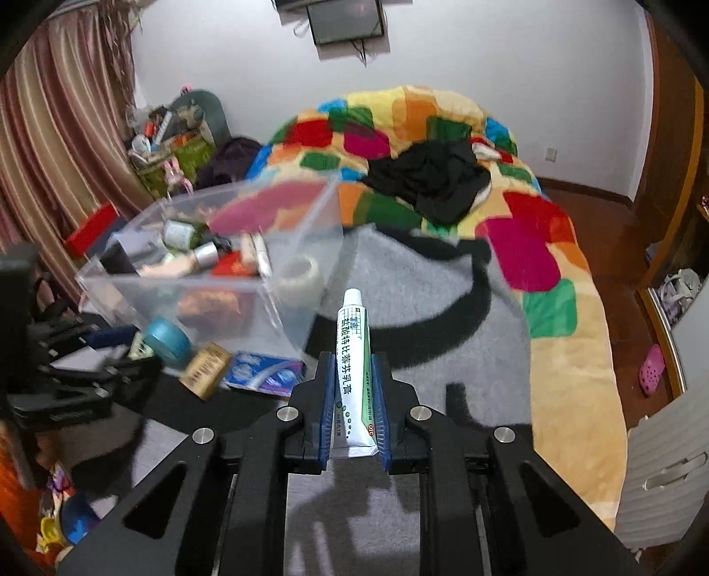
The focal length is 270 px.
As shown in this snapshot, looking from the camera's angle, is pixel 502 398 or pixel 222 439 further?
pixel 502 398

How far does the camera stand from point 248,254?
247 millimetres

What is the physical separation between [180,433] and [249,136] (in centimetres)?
197.8

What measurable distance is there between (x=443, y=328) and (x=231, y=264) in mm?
213

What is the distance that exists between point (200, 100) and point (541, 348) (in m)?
2.123

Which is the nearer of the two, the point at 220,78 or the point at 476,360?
the point at 476,360

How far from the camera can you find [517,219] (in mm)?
428

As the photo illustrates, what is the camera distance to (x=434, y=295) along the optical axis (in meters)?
0.202

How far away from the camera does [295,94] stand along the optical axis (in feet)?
4.453

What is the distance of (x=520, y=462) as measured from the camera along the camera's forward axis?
0.051m

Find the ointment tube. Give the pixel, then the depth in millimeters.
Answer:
[354, 372], 114 millimeters

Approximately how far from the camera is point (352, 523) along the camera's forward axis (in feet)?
0.327

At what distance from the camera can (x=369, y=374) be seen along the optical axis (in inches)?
4.53

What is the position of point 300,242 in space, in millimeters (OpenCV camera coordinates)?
(-27, -30, 154)

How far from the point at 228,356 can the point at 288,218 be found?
0.162 meters

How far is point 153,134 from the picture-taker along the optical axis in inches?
52.89

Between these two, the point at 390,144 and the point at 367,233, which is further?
the point at 390,144

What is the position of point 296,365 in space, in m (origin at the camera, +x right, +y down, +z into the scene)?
(-0.033, 0.046, 0.169)

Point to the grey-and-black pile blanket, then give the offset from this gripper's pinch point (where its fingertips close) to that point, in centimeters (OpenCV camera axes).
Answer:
[443,283], offset (7.4, -4.5, 7.9)
